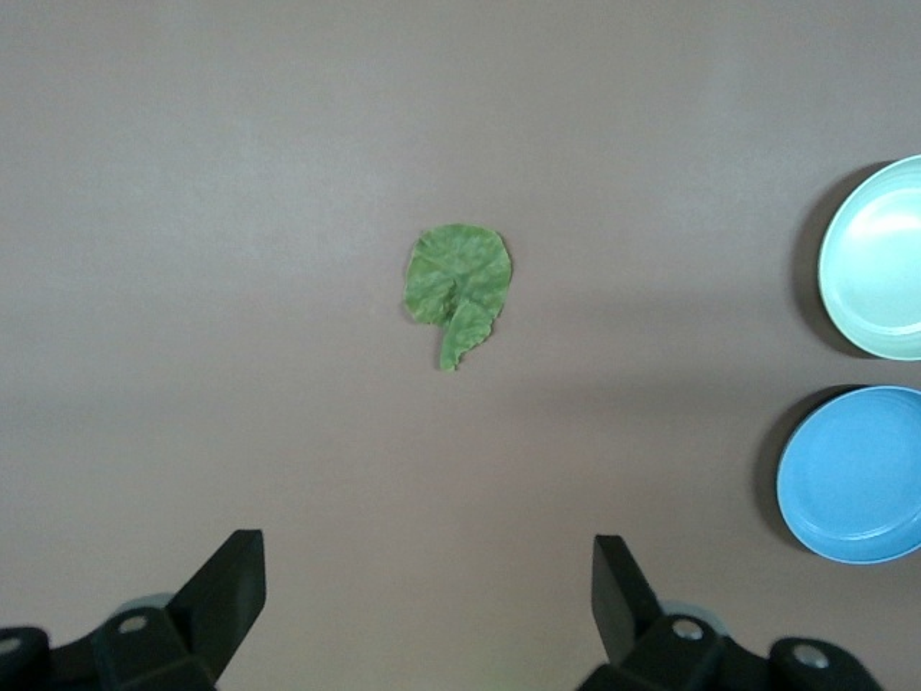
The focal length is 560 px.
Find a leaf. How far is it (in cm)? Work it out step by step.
Location: (458, 274)
Edges: (407, 284), (502, 308)
Span in pixels = √((502 − 407)² + (308 − 284)²) = 98 px
Real span ≈ 9.9 cm
Depth = focal length × real span / span in pixels = 560 × 9.9 / 98 = 56.6 cm
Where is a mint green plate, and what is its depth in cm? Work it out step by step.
Location: (871, 245)
Edges: (869, 177), (869, 351)
Span in pixels = 351 − 177 = 174 px
Real span ≈ 17.1 cm
Depth = focal length × real span / span in pixels = 560 × 17.1 / 174 = 55.0 cm
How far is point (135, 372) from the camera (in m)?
0.587
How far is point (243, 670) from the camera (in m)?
0.651
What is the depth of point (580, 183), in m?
0.551
